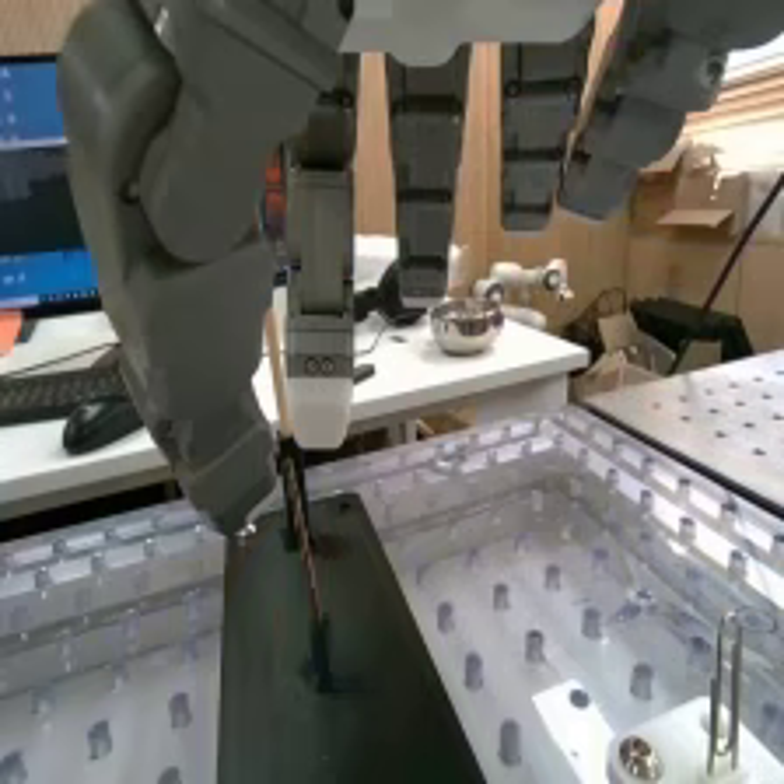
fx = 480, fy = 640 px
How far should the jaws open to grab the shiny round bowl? The shiny round bowl: about 108 millimeters.
